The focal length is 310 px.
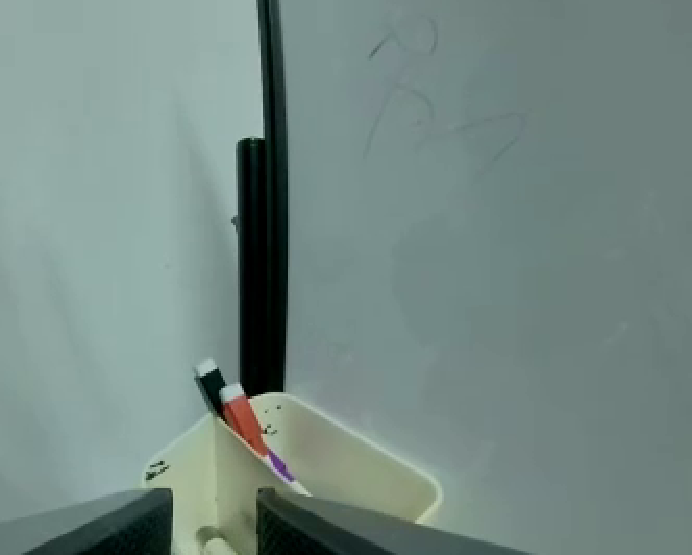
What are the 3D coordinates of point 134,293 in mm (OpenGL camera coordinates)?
(-386, -19, -495)

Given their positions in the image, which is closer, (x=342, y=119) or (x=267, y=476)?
(x=267, y=476)

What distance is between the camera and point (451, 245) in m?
0.131

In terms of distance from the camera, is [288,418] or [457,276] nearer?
[457,276]

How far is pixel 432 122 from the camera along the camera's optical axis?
0.433 ft

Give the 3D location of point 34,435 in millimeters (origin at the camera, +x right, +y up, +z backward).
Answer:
(-536, -278, -327)

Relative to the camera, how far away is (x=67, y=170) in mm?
391

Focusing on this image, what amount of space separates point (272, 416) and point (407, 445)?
9.3cm

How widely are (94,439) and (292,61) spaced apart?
2.210 ft

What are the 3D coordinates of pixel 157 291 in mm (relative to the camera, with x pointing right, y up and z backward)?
(-356, -18, -532)

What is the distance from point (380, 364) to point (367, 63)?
0.463 ft

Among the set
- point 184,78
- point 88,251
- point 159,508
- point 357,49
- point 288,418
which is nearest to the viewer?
point 159,508

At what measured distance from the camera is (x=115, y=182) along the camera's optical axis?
461mm

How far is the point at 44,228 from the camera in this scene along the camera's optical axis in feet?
1.191

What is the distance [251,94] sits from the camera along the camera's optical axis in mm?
694

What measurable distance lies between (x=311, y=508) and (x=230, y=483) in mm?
96

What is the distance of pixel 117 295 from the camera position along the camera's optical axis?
0.469 m

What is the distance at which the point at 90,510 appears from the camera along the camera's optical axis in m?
0.051

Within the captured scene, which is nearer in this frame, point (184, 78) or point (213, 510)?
point (213, 510)

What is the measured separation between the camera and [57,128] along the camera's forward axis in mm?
371

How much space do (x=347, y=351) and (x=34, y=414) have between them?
0.590 metres

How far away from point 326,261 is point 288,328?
5.1cm

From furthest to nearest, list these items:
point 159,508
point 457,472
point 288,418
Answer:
1. point 288,418
2. point 457,472
3. point 159,508
